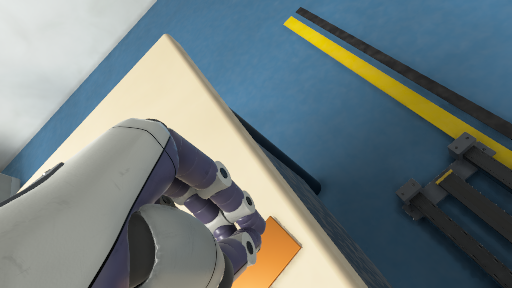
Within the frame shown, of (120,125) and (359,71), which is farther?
(359,71)

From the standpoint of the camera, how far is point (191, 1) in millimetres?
2488

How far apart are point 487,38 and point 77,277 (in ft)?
4.597

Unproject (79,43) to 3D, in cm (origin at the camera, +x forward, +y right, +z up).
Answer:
(279.2, -154.2, 87.8)

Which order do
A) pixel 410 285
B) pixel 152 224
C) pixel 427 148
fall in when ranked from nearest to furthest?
pixel 152 224 → pixel 410 285 → pixel 427 148

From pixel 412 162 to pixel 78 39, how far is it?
111.88 inches

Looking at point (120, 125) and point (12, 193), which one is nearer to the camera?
point (120, 125)

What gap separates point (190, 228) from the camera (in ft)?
0.340

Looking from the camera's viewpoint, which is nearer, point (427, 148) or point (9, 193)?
point (427, 148)

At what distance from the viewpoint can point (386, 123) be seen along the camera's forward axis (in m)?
1.182

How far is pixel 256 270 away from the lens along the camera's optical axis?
1.058 feet

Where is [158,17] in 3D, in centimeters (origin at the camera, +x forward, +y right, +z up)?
(269.6, -82.2, 106.7)

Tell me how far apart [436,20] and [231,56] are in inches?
41.92

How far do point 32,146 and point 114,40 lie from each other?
1262mm

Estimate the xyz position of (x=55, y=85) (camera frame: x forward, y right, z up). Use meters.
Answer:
(2.907, -1.823, 0.532)

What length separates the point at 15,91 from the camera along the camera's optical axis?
2787 mm

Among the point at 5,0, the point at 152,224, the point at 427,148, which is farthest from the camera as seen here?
the point at 5,0

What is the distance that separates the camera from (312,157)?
50.88 inches

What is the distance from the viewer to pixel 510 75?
1.023 metres

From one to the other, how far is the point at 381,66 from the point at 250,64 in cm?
72.2

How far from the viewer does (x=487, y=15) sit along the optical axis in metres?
1.149

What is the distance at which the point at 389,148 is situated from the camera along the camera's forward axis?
113.6cm

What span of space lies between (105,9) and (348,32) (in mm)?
2214
